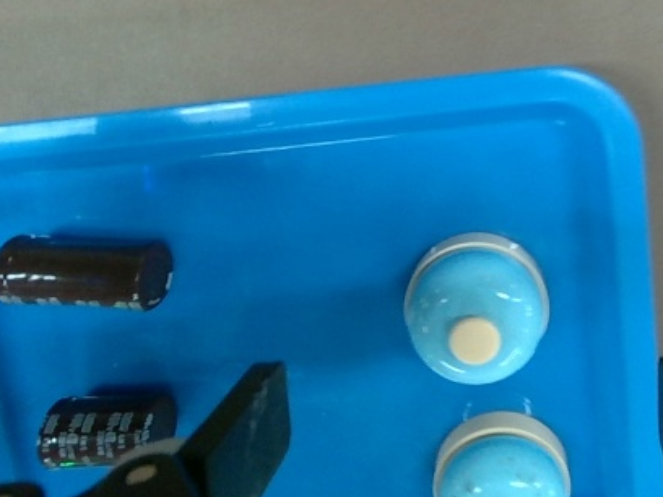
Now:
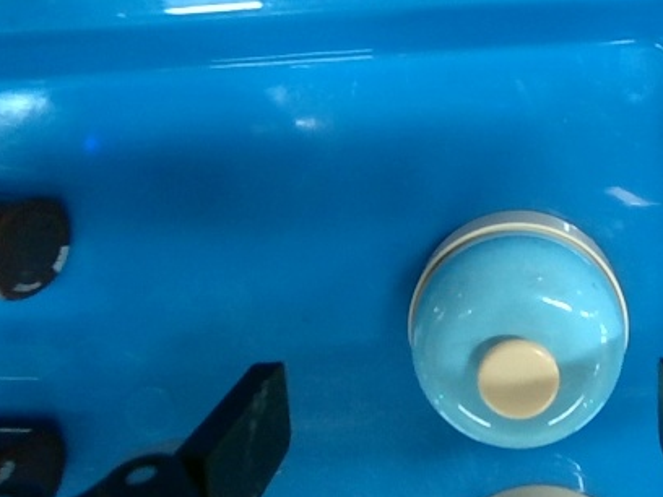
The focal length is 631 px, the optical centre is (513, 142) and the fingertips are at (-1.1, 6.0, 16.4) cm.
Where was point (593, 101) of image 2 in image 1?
[517, 160]
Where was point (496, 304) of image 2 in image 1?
[460, 295]
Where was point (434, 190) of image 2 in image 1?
[416, 221]
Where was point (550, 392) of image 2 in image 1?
[496, 346]
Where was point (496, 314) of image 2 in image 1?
[460, 301]
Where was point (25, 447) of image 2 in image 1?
[156, 404]
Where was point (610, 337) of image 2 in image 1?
[533, 312]
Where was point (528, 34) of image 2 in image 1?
[472, 122]
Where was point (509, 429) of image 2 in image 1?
[473, 372]
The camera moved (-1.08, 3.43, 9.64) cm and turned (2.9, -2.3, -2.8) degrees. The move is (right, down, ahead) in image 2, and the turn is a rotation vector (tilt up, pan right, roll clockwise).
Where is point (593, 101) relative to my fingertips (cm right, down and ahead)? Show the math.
In image 1: (517, 160)
Lens distortion: small
With the camera's turn undone = (517, 160) rotated by (-2.9, 2.3, 2.8) degrees = (541, 193)
Shift in y = 193 − 101 = 92 px
Pixels from centre = 193 − 142 = 51 px
Depth = (focal length × move down − pixels from centre × move ahead) / shift = (631 × 3.43 − 51 × 9.64) / 92 = (2164.33 − 491.64) / 92 = 1672.69 / 92 = 18.2 cm
Right of the camera = (x − centre x) × depth / focal length = (593 − 513) × 18.2 / 631 = 2.3 cm
Down from the camera = (y − centre y) × depth / focal length = (101 − 142) × 18.2 / 631 = -1.2 cm
From the fingertips = (right, down, depth) − fingertips = (2.3, -1.2, 18.2) − (-1.1, 6.0, 16.4) = (3.4, -7.2, 1.8) cm
Would closing now pinch that exact spot? no
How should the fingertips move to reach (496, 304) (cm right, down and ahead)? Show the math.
In image 1: (460, 295)
Lens distortion: small
With the camera's turn undone = (460, 295) rotated by (-2.9, 2.3, 2.8) degrees = (477, 327)
Shift in y = 327 − 304 = 23 px
Pixels from centre = 327 − 142 = 185 px
Depth = (focal length × move down − pixels from centre × move ahead) / shift = (631 × 3.43 − 185 × 9.64) / 23 = (2164.33 − 1783.4) / 23 = 380.93 / 23 = 16.6 cm
Right of the camera = (x − centre x) × depth / focal length = (496 − 513) × 16.6 / 631 = -0.4 cm
Down from the camera = (y − centre y) × depth / focal length = (304 − 142) × 16.6 / 631 = 4.3 cm
From the fingertips = (right, down, depth) − fingertips = (-0.4, 4.3, 16.6) − (-1.1, 6.0, 16.4) = (0.7, -1.7, 0.2) cm
Would closing now pinch that exact spot? maybe
